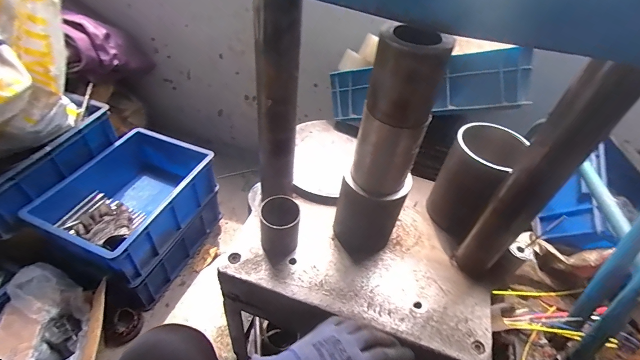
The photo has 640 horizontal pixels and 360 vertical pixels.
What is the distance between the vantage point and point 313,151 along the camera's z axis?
797 mm

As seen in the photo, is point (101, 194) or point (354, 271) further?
point (101, 194)

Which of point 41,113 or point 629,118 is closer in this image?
point 41,113

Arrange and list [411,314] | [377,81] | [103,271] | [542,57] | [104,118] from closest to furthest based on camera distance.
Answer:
1. [377,81]
2. [411,314]
3. [542,57]
4. [103,271]
5. [104,118]

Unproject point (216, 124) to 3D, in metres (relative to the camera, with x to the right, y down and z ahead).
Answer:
(-0.436, -0.233, 1.402)

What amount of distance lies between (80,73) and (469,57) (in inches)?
42.09

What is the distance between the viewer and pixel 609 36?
33.6 cm

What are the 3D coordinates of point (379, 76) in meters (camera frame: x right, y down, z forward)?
(0.074, -0.129, 0.418)

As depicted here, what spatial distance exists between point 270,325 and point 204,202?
0.425m

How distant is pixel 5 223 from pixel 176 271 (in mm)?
416

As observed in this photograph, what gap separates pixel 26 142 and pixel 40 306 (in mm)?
401

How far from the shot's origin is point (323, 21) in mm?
932

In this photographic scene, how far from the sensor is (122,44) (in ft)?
3.561

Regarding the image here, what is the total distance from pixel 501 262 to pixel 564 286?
0.234 m

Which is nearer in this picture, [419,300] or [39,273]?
[419,300]

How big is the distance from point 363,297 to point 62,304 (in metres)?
0.756

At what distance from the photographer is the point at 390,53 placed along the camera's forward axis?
382 millimetres

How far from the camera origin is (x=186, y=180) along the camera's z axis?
921mm

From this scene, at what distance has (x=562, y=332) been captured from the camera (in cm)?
57.3

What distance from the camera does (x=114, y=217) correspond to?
890 millimetres

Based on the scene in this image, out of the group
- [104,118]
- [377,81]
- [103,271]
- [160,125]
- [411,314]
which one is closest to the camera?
[377,81]

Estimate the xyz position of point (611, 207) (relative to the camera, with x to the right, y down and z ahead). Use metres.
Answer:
(0.571, 0.054, 0.654)

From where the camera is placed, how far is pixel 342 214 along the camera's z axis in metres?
0.601
